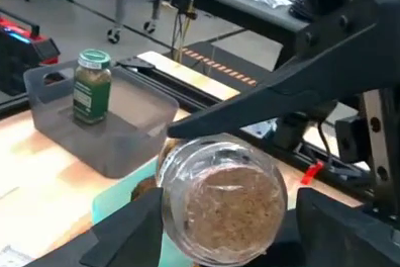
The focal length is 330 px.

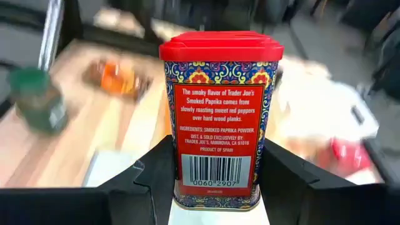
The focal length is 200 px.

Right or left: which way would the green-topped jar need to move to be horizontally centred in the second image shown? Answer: right
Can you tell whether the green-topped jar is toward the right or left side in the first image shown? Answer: left
